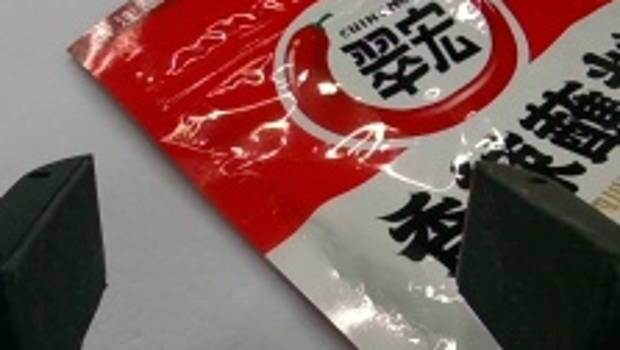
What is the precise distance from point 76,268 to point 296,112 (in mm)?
93

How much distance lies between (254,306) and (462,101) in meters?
0.084

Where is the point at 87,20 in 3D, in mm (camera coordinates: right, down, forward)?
(-77, -53, 204)

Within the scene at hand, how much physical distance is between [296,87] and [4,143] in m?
0.087

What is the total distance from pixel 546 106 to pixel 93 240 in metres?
0.130

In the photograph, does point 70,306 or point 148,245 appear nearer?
point 70,306

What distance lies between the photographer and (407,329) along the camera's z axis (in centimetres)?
13.5

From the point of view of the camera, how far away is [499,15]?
20.3 centimetres

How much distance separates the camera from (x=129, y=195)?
0.161m

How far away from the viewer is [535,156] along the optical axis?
0.164m

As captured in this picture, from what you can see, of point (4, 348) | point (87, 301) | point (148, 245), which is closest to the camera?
point (4, 348)

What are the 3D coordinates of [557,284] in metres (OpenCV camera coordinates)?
(0.034, 0.015, 0.087)

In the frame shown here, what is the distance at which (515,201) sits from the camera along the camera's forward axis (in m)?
0.098

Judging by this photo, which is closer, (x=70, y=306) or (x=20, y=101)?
(x=70, y=306)

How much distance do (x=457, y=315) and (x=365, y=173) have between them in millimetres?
45

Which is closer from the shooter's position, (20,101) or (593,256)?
(593,256)

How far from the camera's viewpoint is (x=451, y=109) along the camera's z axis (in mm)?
176

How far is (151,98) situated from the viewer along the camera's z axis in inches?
6.96

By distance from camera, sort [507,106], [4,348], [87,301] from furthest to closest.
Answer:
[507,106]
[87,301]
[4,348]

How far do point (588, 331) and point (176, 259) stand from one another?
0.321 ft

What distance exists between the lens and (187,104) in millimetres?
175

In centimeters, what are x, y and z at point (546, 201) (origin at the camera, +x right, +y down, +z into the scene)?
(3.5, 0.4, 9.3)

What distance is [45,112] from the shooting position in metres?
0.178
